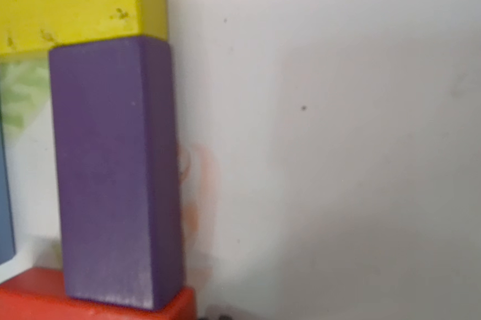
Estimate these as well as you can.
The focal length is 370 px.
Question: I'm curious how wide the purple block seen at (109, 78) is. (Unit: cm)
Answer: 3.2 centimeters, roughly.

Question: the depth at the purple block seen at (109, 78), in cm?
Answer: 9.0 centimeters from the camera.

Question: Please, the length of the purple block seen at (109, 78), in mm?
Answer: Roughly 62 millimeters.

